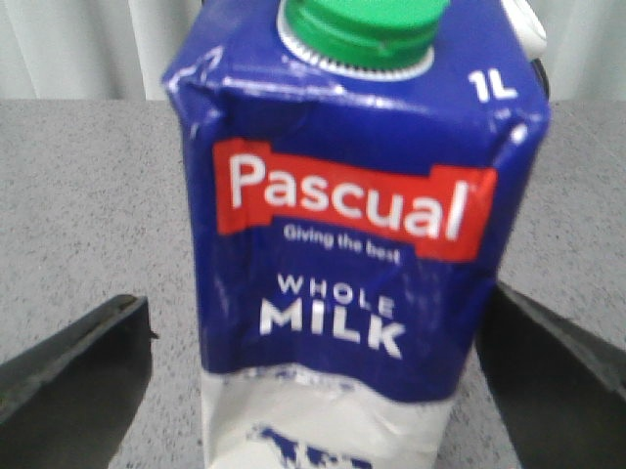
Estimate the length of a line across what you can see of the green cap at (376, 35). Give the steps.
Real size ≈ 2.6 cm
Edge pixels: (295, 35), (434, 35)
Size in pixels = 434 − 295 = 139 px
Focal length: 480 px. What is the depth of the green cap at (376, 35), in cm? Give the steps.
Depth = focal length × real size / size in pixels = 480 × 2.6 / 139 = 9.0 cm
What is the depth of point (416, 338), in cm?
11.2
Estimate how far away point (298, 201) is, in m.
0.099
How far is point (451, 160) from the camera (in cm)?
8.9
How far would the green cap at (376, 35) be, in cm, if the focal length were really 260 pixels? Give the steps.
Depth = focal length × real size / size in pixels = 260 × 2.6 / 139 = 4.9 cm
